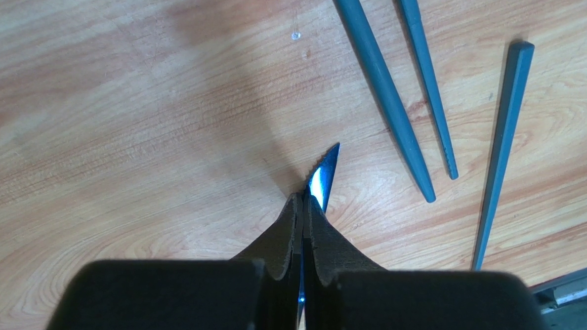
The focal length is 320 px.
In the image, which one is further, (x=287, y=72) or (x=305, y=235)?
(x=287, y=72)

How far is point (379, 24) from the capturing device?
0.111 m

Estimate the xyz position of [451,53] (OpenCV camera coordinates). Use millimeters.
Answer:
(62, -43, 122)

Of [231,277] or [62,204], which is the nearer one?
[231,277]

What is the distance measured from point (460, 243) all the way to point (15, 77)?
22.9 centimetres

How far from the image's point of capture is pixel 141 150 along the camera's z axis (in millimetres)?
126

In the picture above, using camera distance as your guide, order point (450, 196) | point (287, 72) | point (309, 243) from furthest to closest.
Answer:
point (450, 196) → point (287, 72) → point (309, 243)

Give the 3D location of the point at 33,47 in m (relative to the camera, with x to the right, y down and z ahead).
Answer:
(-0.079, -0.036, 0.100)

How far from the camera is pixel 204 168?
13.5 centimetres

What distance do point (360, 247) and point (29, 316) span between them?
0.181 metres

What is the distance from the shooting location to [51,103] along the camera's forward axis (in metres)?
0.110

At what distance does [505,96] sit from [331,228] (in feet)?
0.328

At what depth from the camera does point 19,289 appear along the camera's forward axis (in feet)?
0.527

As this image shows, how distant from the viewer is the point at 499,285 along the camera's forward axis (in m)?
0.032

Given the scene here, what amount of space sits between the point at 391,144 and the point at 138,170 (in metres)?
0.108

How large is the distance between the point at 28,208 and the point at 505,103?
8.12 inches

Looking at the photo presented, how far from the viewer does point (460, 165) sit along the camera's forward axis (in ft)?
0.518

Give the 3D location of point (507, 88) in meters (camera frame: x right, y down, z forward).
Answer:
(0.091, -0.033, 0.133)

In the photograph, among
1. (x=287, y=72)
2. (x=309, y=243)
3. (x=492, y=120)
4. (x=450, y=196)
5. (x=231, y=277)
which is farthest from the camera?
(x=450, y=196)

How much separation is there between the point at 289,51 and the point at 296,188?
0.063m

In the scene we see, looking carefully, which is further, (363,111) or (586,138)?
(586,138)

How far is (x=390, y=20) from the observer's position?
111mm

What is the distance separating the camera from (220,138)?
0.421 feet
